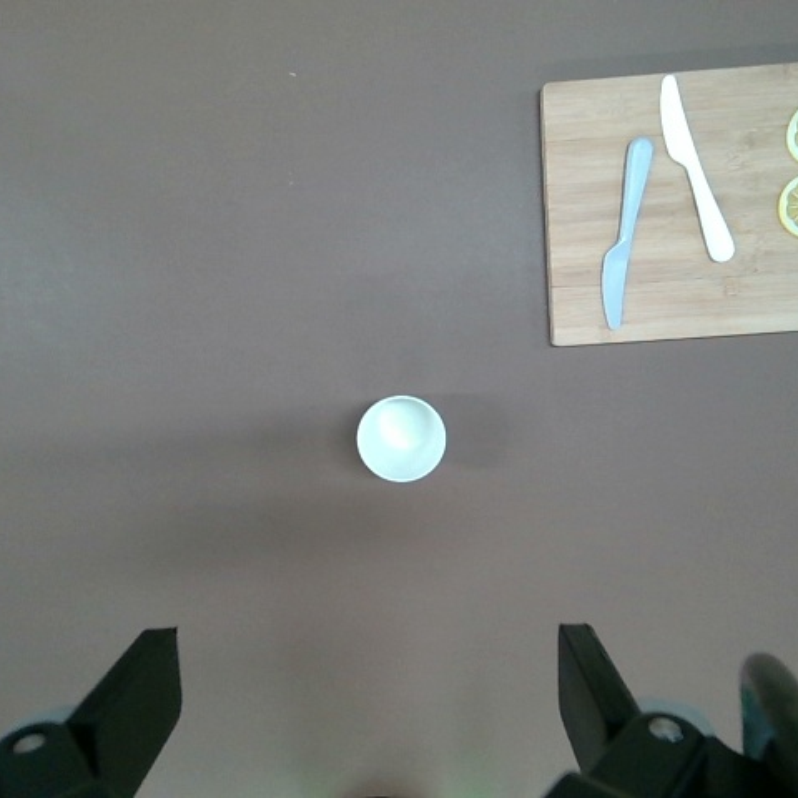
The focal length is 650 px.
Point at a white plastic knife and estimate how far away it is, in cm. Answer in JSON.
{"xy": [670, 112], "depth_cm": 58.0}
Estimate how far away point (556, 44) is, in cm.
58.4
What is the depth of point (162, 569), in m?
0.662
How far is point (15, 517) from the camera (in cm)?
66.0
